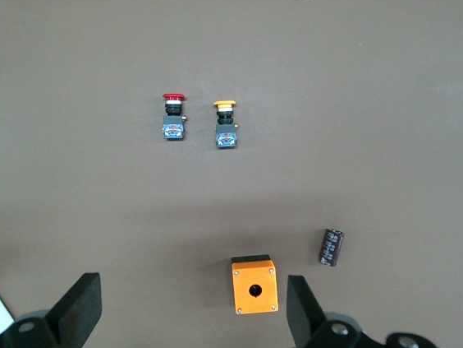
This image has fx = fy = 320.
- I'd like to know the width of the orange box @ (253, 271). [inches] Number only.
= 2.8
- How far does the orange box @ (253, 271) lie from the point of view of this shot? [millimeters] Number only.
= 529
